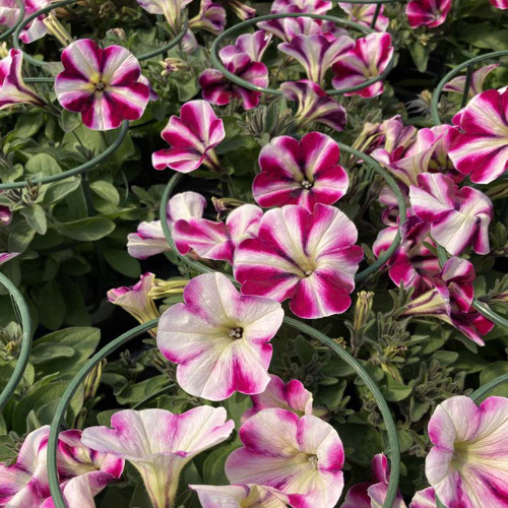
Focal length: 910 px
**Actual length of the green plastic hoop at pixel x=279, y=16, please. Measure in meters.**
0.137

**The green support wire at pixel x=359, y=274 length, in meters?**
0.155

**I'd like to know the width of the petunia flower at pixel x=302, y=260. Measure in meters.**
0.075

